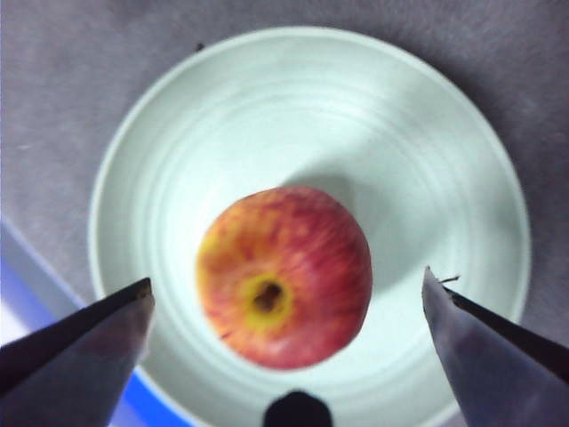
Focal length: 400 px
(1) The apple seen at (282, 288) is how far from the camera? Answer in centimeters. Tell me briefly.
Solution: In camera coordinates, the apple seen at (282, 288) has a depth of 13.6 cm.
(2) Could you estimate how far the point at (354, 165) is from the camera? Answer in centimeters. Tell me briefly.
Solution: Relative to the camera, the point at (354, 165) sits at a depth of 18.9 cm.
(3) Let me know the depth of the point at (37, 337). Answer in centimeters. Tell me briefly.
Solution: Relative to the camera, the point at (37, 337) sits at a depth of 8.8 cm.
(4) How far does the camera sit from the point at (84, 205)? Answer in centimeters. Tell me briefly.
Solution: Looking through the camera, the point at (84, 205) is about 21.9 cm away.
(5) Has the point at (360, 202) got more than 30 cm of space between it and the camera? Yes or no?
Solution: no
